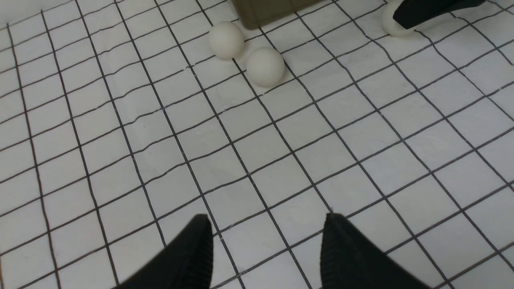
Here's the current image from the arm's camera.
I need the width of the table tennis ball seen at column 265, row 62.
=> 4.0cm
